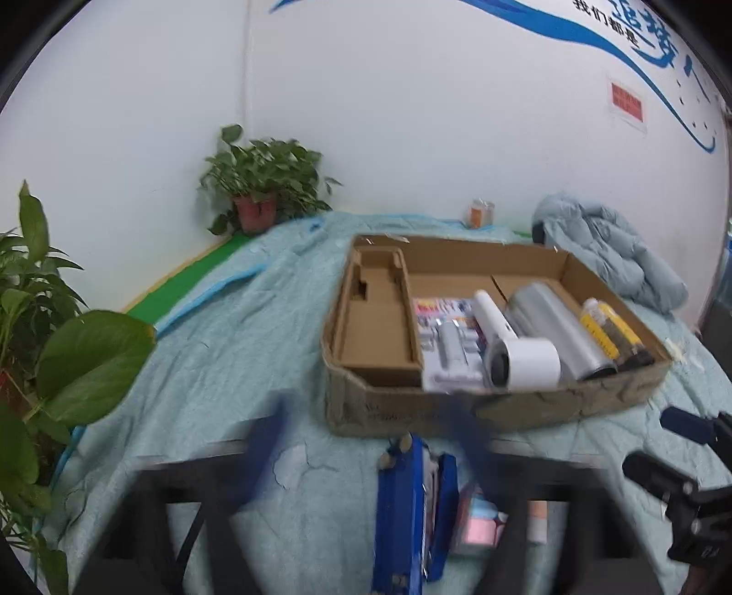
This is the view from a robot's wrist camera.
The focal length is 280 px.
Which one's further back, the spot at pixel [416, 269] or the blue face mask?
not in view
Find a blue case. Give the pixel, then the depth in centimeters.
[412, 512], 15.1cm
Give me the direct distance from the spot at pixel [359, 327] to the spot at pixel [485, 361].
approx. 14.3cm
